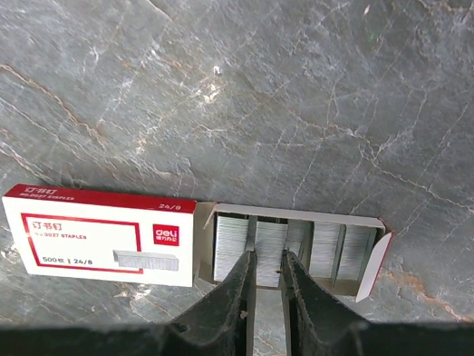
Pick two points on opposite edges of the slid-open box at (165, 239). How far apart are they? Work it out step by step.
Real span ≈ 15.0 cm
Opposite edges: (10, 227), (382, 258)
Apparent span = √((382 − 10)² + (258 − 227)²) = 373 px
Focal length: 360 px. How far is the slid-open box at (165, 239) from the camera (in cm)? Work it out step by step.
Distance from the camera = focal length × real span / apparent span = 360 × 15.0 / 373 = 14.5 cm
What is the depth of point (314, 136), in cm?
12.6
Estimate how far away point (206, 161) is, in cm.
13.3
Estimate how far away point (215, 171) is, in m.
0.136
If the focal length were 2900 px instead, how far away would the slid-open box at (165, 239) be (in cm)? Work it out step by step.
Distance from the camera = focal length × real span / apparent span = 2900 × 15.0 / 373 = 116.6 cm
